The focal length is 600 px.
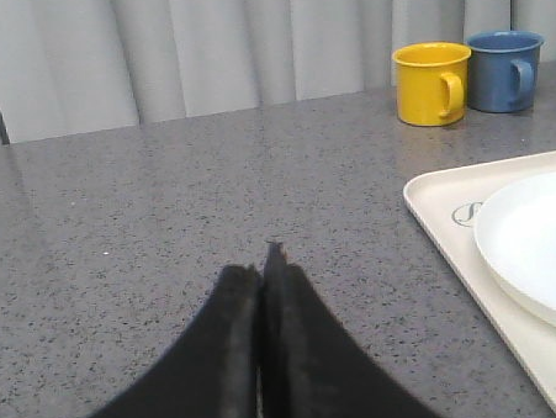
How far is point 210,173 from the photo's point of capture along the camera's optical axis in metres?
0.584

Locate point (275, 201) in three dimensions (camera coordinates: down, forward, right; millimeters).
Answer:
(-6, 520, -2)

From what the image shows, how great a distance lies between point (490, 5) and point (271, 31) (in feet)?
0.865

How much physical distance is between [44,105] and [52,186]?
147 mm

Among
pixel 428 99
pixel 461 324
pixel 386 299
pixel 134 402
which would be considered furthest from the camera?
pixel 428 99

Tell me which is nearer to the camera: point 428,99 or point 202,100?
point 428,99

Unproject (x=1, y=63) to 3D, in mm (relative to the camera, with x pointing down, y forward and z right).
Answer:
(-162, 662, -307)

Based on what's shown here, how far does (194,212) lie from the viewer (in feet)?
1.699

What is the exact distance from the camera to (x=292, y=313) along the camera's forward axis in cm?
9.8

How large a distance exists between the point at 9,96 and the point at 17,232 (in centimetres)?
23.5

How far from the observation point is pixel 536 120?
0.614m

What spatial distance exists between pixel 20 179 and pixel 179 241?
240 millimetres

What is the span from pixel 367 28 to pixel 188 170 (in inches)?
11.81

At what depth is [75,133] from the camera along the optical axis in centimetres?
71.6

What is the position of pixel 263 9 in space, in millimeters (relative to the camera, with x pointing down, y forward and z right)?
(-235, 699, -17)

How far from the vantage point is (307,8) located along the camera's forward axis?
2.268 ft

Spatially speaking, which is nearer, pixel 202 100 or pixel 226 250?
pixel 226 250

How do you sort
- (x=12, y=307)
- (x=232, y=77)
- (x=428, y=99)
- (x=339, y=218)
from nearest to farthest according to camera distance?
(x=12, y=307) < (x=339, y=218) < (x=428, y=99) < (x=232, y=77)

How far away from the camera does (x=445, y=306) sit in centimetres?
37.9

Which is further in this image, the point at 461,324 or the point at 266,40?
the point at 266,40

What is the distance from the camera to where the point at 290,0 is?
69.1 cm

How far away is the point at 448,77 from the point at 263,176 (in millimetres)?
205

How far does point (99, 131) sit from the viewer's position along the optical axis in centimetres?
71.8
